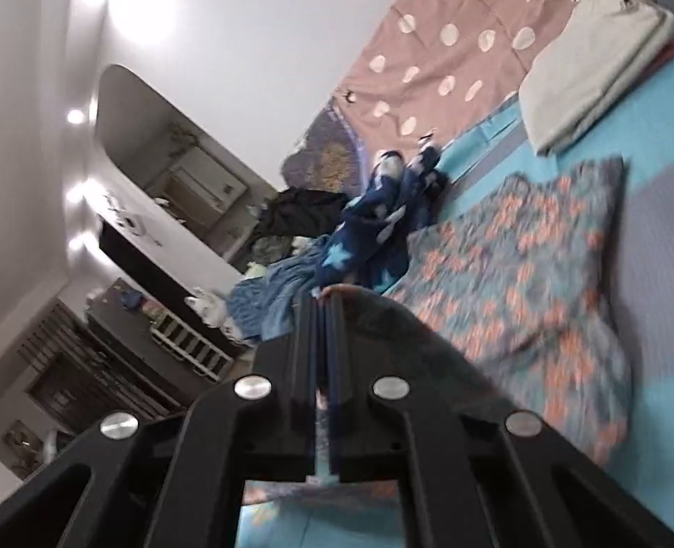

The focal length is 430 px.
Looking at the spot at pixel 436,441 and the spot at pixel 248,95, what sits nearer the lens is the spot at pixel 436,441.
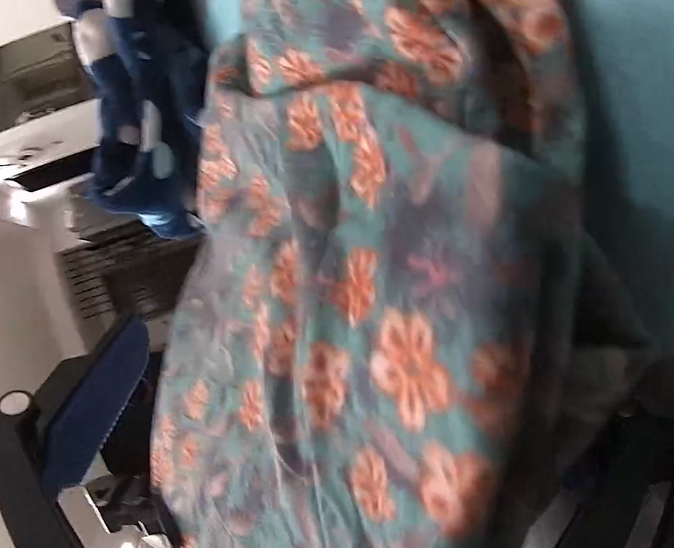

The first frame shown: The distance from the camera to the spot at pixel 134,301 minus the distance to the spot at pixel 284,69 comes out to 2.52 meters.
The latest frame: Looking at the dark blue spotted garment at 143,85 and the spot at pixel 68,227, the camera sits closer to the dark blue spotted garment at 143,85.
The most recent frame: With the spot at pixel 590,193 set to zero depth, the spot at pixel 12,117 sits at 2.53 meters.
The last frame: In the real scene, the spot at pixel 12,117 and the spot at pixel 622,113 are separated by 3.91 meters, point to point.
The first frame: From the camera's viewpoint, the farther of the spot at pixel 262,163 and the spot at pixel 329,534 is the spot at pixel 262,163.
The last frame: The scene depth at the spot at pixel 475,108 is 0.07 meters.
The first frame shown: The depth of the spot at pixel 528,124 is 0.47 meters.
